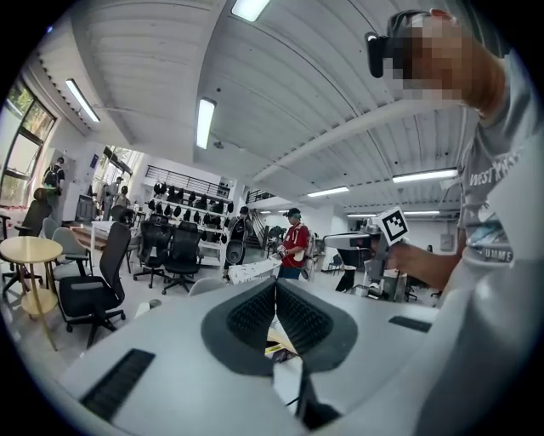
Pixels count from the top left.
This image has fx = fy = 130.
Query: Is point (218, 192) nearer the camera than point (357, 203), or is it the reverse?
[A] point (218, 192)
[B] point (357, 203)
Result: [B] point (357, 203)
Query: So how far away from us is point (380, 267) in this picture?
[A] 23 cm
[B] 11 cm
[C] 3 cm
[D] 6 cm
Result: [A] 23 cm
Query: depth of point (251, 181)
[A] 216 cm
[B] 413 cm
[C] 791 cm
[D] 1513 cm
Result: [B] 413 cm
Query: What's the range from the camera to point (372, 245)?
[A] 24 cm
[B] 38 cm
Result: [A] 24 cm
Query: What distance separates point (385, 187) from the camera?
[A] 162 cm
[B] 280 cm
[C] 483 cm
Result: [B] 280 cm
